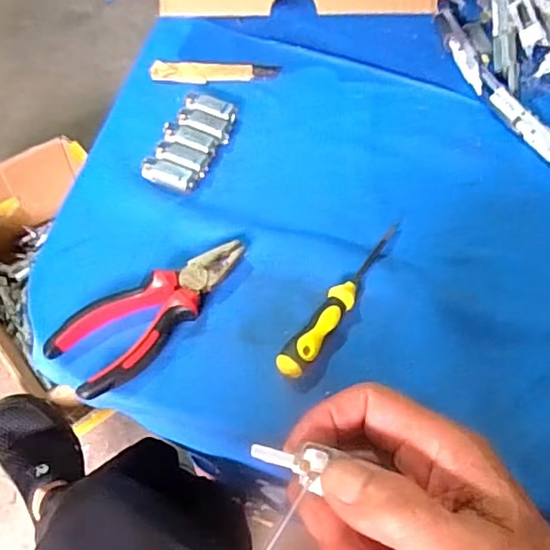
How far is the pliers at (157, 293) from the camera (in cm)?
41.2
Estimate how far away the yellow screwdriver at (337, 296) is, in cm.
42.3
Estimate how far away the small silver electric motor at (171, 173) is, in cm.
46.5
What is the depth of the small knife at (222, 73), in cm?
52.6
